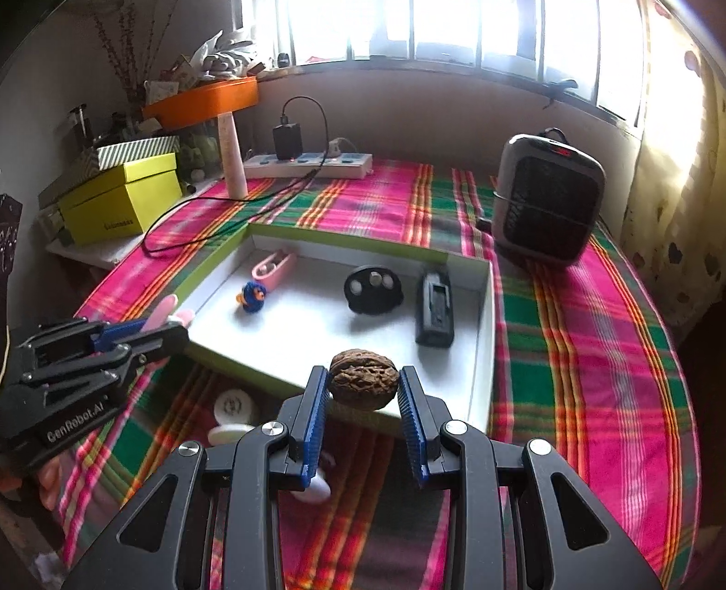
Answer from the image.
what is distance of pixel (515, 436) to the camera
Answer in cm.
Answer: about 14.6 centimeters
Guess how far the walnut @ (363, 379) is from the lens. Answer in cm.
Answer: about 10.5 centimeters
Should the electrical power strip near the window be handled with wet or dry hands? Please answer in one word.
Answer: Dry
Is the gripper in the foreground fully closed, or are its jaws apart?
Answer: The gripper is partly open, with its jaws apart around the object held between them.
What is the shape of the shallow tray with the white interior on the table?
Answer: The shallow tray is rectangular.
